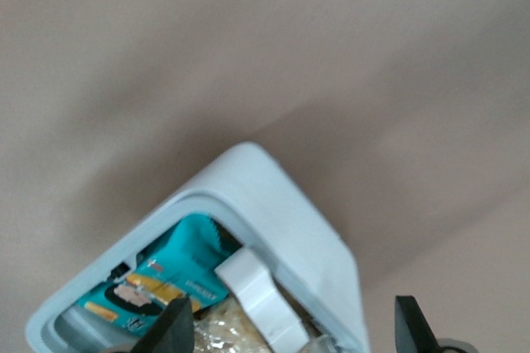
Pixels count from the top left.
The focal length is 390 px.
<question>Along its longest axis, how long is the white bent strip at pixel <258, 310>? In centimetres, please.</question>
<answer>5.7 cm</answer>
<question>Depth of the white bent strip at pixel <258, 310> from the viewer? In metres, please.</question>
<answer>0.181 m</answer>
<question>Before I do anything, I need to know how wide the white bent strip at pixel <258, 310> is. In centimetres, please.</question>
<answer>1.8 cm</answer>
